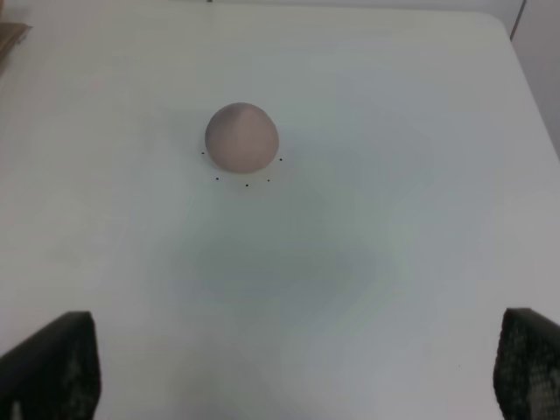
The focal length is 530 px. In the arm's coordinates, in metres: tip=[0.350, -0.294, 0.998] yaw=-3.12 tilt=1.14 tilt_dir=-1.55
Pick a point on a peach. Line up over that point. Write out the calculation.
Peach: at (242, 136)
Where the gripper would land: below the image
Offset right in the image ≈ -0.023 m
Offset up in the image ≈ 0.307 m
Image right, in the arm's axes = (cos(yaw), sin(yaw)) = (cos(-3.12), sin(-3.12)) = (-1.000, -0.022)
Image up, in the arm's axes = (-sin(yaw), cos(yaw)) = (0.022, -1.000)
Move = offset right × image right + offset up × image up = -0.023 × (-1.000, -0.022) + 0.307 × (0.022, -1.000) = (0.030, -0.306) m
Goal = tip + move = (0.350, -0.294) + (0.030, -0.306) = (0.380, -0.600) m
Length of the move = √(0.030² + (-0.306)²) = 0.307 m
Lined up already (within 0.02 m)? 0.307 ≥ 0.02, so no
